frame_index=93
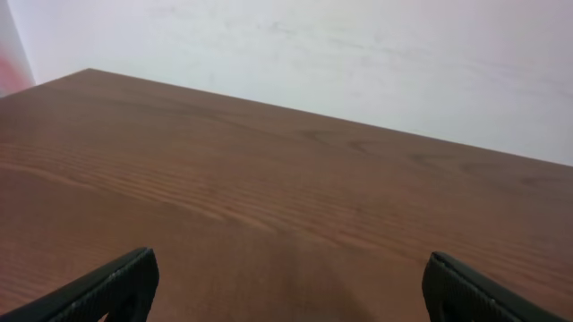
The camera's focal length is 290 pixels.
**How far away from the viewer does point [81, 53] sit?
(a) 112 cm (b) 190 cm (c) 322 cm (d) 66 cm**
d

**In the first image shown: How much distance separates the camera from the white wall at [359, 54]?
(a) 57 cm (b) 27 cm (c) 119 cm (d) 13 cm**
a

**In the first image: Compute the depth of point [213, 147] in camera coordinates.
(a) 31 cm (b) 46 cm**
b

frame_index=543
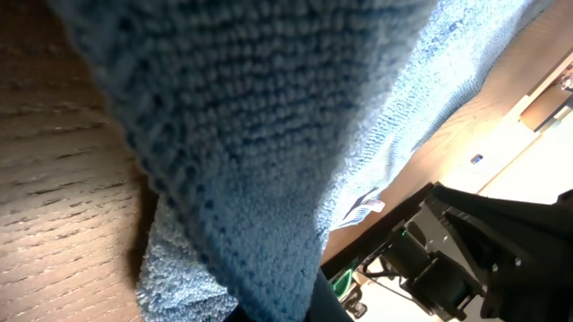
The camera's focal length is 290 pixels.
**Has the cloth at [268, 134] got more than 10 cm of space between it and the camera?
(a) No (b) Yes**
a

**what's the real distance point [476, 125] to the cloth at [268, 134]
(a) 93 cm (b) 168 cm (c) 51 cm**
c

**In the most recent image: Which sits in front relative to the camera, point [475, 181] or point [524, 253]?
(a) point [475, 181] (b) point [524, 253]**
b

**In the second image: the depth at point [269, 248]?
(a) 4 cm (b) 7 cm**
b

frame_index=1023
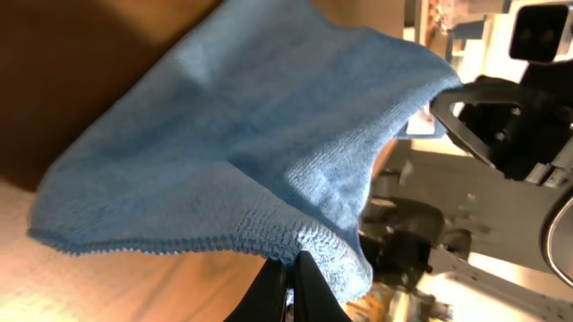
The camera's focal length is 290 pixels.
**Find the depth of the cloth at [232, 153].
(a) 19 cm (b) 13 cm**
a

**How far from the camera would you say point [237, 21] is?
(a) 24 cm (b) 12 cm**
a

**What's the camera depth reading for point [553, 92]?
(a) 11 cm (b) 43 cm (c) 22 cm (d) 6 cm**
c

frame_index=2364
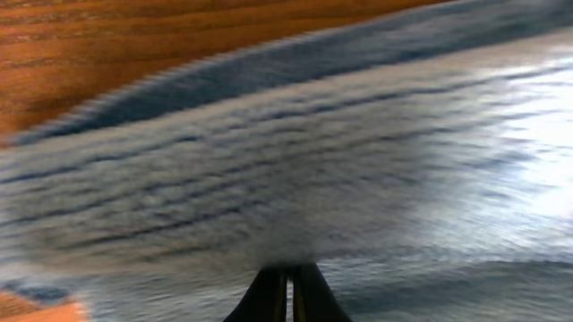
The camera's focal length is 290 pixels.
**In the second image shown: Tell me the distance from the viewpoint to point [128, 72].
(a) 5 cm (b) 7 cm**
a

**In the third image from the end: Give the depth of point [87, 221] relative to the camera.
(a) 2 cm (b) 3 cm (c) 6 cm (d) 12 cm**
c

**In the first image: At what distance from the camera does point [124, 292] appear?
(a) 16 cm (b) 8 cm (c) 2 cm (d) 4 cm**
b

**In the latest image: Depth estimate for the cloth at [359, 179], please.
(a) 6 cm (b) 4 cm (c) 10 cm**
c

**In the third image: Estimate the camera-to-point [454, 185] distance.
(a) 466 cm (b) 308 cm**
b

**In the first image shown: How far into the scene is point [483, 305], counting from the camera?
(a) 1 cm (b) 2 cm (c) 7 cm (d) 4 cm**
c

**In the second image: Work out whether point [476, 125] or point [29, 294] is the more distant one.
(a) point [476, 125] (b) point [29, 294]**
a

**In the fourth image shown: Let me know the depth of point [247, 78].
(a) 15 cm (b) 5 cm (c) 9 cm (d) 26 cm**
c

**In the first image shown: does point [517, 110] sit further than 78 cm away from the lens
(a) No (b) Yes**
a

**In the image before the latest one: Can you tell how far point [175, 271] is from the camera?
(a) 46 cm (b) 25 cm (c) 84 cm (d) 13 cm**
b

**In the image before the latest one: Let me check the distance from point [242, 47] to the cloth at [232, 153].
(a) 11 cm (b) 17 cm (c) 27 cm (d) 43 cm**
a

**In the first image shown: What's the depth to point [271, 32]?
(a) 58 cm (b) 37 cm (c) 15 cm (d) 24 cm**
a

